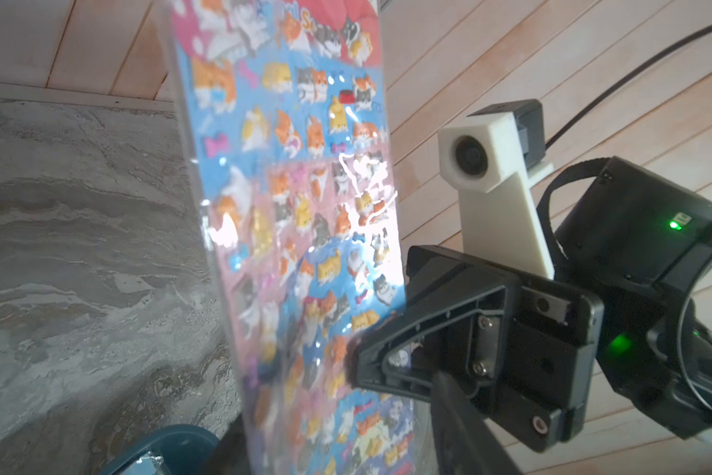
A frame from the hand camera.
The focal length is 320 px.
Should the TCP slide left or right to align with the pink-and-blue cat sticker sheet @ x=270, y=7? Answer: left
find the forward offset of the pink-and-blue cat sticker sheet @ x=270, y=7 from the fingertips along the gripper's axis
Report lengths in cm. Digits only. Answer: 3.8
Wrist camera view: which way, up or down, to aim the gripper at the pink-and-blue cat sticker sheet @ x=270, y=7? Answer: up
